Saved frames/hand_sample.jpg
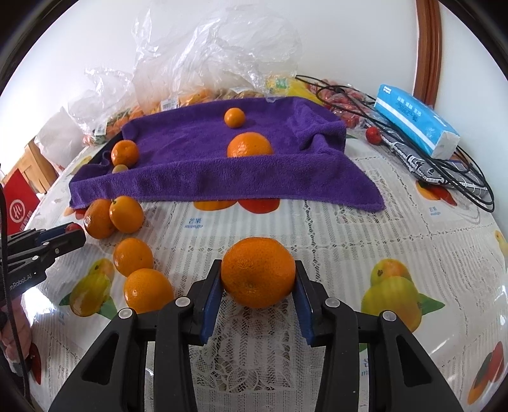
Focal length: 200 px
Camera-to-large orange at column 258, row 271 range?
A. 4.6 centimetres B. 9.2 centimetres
B
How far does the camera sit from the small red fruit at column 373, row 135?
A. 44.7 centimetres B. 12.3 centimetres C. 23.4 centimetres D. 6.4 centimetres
C
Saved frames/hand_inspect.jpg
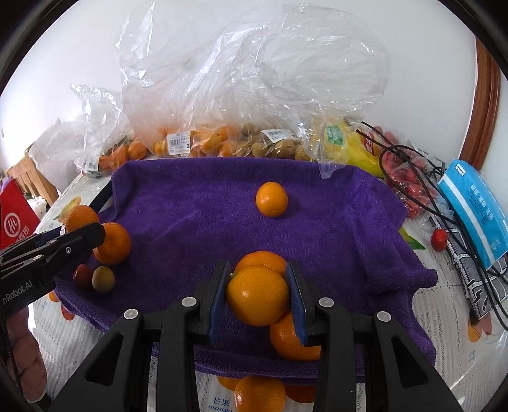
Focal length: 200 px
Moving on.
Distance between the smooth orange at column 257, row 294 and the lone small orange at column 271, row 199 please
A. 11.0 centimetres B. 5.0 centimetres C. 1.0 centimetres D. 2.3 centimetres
A
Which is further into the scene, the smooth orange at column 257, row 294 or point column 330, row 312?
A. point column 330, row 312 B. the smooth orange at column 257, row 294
B
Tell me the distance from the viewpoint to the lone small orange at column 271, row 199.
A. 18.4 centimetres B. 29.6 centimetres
A
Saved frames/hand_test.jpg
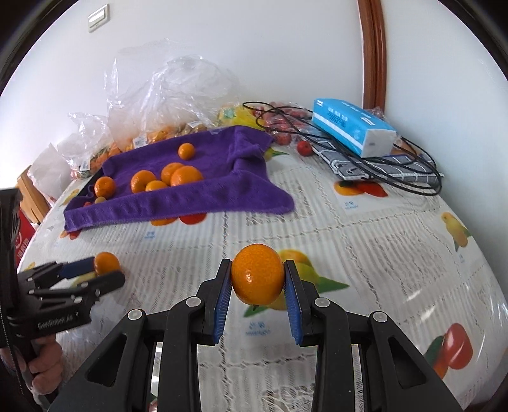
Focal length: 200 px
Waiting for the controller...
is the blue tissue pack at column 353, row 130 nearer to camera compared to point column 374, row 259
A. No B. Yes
A
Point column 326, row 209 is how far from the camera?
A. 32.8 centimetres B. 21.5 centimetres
B
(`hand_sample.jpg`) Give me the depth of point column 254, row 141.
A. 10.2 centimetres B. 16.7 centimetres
B
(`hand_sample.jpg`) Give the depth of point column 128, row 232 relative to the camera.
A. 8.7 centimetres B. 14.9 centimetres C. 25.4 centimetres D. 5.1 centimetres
B
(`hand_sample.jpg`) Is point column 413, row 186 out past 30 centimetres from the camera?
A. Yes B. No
B
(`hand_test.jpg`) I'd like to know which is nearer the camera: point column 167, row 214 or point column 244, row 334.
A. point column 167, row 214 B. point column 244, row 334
B
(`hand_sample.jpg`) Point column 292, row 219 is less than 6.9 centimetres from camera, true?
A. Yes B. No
B
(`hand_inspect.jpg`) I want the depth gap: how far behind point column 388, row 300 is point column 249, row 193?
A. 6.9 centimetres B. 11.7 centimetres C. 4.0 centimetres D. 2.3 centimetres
B
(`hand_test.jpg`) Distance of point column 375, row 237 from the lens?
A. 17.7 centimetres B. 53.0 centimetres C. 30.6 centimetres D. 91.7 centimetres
A
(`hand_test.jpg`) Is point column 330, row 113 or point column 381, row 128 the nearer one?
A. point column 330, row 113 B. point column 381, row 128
B
